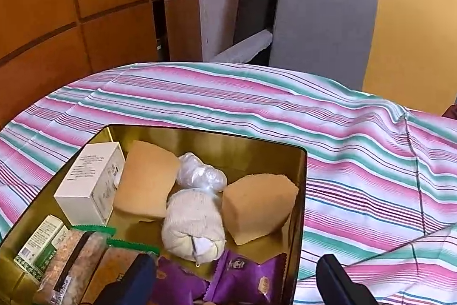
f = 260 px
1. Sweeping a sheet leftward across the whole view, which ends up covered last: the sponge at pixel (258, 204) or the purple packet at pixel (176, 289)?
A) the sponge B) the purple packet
B) the purple packet
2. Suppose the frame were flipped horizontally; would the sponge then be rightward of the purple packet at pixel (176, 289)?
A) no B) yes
A) no
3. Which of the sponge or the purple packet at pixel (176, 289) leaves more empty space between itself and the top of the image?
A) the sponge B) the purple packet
B) the purple packet
